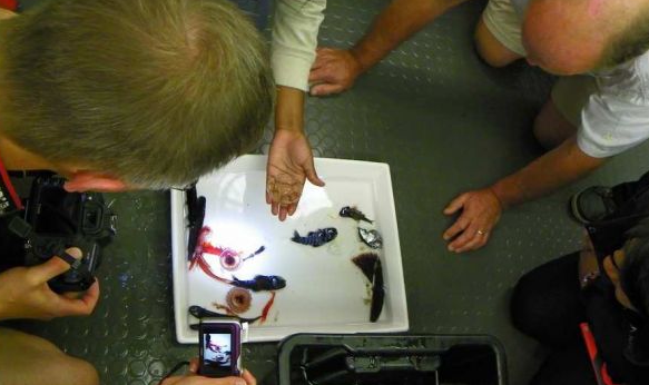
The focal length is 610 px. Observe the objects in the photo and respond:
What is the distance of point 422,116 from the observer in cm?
156

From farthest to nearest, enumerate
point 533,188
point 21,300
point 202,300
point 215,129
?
point 533,188, point 202,300, point 21,300, point 215,129

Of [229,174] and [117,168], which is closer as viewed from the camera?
[117,168]

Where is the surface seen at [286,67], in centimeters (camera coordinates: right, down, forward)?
(-7, -23, 113)

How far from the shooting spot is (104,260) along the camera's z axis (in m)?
1.23

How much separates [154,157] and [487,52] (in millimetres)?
1205

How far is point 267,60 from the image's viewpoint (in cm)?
68

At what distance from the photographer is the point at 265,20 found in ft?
4.57

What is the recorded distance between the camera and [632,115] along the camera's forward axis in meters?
1.06

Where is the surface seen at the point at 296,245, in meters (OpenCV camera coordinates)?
(-0.06, 0.11, 1.27)

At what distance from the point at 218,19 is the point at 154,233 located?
742 mm

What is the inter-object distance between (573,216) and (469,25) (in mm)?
589

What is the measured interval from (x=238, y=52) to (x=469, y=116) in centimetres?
110

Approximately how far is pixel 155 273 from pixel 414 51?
0.88 meters

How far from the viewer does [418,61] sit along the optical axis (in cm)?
160

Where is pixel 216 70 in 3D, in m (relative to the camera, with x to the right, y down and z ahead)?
(-0.11, -0.12, 0.60)

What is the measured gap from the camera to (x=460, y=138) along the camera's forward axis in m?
1.58

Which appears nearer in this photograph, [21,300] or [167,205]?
[21,300]

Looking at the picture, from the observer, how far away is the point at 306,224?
1.29 metres

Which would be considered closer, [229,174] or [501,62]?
[229,174]

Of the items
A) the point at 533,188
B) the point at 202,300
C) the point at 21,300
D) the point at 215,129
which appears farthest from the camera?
the point at 533,188

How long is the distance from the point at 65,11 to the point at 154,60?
0.37 feet

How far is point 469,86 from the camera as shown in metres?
1.63
